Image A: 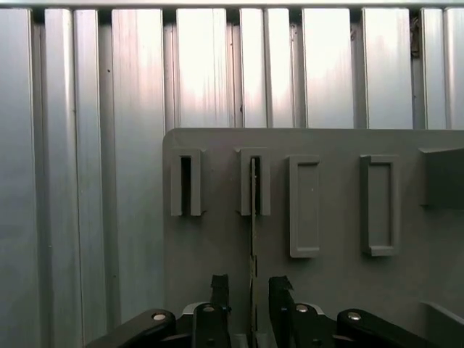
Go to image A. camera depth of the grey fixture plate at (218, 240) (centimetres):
17.0
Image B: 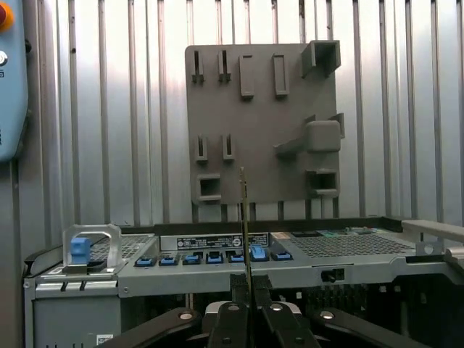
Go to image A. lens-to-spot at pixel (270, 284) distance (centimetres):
15.1
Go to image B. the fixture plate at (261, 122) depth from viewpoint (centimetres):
39.3
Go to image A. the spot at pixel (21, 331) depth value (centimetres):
17.2
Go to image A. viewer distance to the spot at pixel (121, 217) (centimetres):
17.5
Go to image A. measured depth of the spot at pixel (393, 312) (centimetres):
17.5
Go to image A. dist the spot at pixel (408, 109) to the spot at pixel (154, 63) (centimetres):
16.5
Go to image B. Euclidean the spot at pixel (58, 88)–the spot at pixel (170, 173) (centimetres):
19.0
